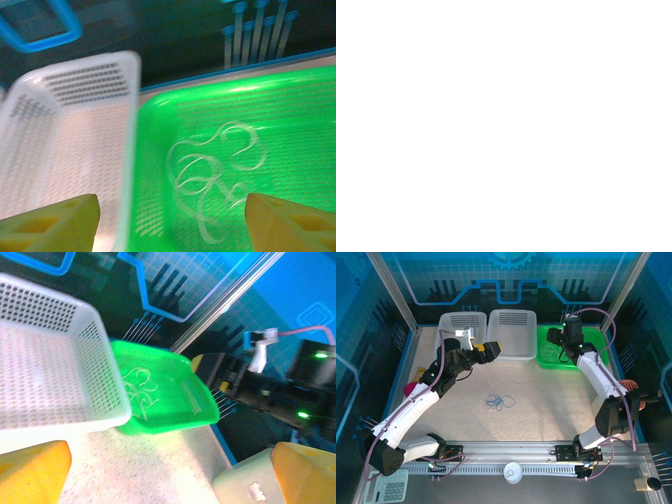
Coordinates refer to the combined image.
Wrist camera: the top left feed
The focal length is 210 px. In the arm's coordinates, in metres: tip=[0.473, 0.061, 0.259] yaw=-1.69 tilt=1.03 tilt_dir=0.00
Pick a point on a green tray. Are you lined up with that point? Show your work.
Green tray: pixel (310, 100)
Where the gripper would land if lowered vertically: (205, 239)
Error right in the picture ≈ 0.181 m
Error up in the picture ≈ 0.181 m
Picture right, in the arm's axes = (cos(yaw), sin(yaw)) = (cos(-1.69), sin(-1.69)) = (-0.119, -0.993)
Picture up, in the arm's axes = (-sin(yaw), cos(yaw)) = (0.993, -0.119)
Move = error right · picture right + error up · picture up = 0.181 · (-0.119, -0.993) + 0.181 · (0.993, -0.119) = (0.158, -0.201) m
Target = tip + move = (0.473, 0.061) + (0.158, -0.201) = (0.631, -0.140) m
Distance to move = √(0.158² + (-0.201)²) = 0.256 m
Lined up (within 0.02 m)? 0.256 ≥ 0.02, so no
